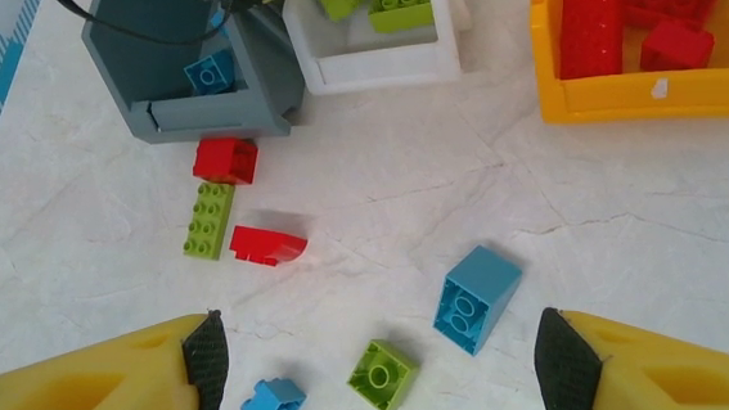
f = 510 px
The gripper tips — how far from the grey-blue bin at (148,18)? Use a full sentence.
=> Distance from the claw tips to the grey-blue bin at (148,18) is estimated at 44 cm.
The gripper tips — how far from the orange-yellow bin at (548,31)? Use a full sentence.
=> Distance from the claw tips to the orange-yellow bin at (548,31) is estimated at 24 cm.
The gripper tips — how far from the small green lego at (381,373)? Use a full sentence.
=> Distance from the claw tips to the small green lego at (381,373) is estimated at 25 cm.
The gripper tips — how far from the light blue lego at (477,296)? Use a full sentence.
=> Distance from the claw tips to the light blue lego at (477,296) is estimated at 21 cm.
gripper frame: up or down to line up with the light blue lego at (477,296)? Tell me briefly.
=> Shift down.
